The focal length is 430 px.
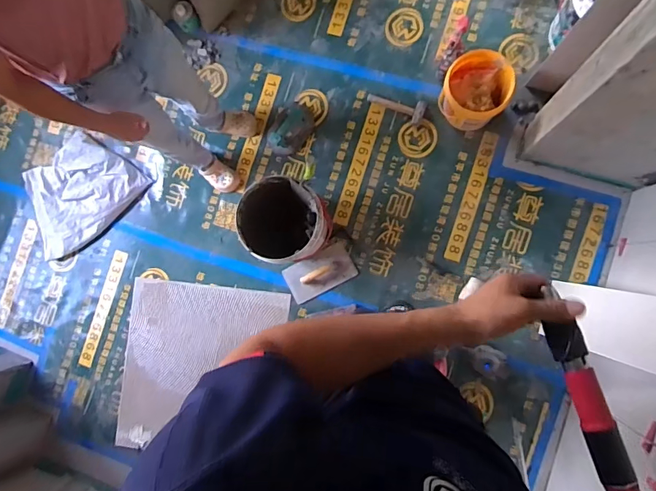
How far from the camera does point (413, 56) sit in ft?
6.011

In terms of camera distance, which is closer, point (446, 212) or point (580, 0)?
point (580, 0)

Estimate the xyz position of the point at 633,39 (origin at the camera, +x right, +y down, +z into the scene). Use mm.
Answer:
(685, -462, 967)

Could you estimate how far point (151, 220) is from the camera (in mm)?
1921

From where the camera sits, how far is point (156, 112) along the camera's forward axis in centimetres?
142.4

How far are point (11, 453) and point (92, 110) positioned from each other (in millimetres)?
1484

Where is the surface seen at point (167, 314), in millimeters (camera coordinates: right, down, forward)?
(-575, 246, 1542)

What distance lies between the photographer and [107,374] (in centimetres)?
186.5

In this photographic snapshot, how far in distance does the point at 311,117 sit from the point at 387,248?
65.7cm

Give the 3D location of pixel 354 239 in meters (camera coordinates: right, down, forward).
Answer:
(0.110, -0.025, 1.829)

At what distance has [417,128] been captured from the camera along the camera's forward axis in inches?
71.32

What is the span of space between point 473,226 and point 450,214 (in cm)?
10.4

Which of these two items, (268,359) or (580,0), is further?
(580,0)

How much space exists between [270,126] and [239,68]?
31.9 centimetres

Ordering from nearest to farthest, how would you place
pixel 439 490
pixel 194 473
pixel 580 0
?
pixel 194 473 < pixel 439 490 < pixel 580 0

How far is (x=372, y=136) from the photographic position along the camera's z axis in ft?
6.045

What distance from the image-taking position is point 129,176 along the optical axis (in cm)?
192.2

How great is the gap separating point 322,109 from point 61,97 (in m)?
1.071

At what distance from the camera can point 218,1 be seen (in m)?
1.883

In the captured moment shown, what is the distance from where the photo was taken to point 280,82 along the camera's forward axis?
191.7cm

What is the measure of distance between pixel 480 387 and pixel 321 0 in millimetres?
1786

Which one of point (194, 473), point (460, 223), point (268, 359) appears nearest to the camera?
point (194, 473)

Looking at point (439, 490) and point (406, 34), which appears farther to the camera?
point (406, 34)
